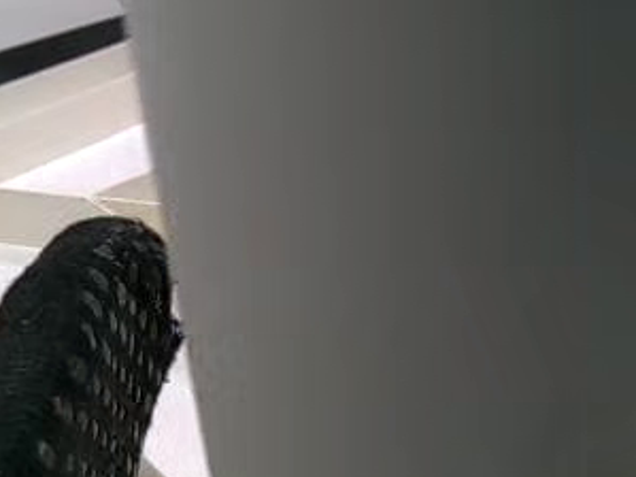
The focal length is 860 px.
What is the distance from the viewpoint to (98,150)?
0.48m

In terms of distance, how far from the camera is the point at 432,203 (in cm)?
5.1

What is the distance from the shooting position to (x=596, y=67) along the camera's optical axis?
0.05 metres

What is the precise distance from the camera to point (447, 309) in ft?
0.18

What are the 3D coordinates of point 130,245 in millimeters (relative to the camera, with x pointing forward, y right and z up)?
(88, -19, -1)

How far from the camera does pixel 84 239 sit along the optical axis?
86 millimetres

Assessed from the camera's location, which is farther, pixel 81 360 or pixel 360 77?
pixel 81 360

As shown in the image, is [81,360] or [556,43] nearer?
[556,43]

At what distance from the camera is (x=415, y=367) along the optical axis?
0.186 feet

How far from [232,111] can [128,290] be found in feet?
0.12

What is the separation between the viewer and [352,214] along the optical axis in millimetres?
53

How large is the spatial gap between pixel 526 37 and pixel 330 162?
0.53 inches

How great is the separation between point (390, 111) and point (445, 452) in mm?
25

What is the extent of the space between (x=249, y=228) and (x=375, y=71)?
1.5 cm

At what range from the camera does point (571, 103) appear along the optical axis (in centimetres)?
4.7

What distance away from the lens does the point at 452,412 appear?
5.8 cm

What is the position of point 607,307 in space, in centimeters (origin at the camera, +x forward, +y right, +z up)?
(5.3, 1.8, -0.4)

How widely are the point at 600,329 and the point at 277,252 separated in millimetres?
21

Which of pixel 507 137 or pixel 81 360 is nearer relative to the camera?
pixel 507 137

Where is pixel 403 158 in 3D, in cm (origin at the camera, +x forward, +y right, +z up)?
(5.0, 0.5, 0.5)

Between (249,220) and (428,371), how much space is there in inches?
0.60
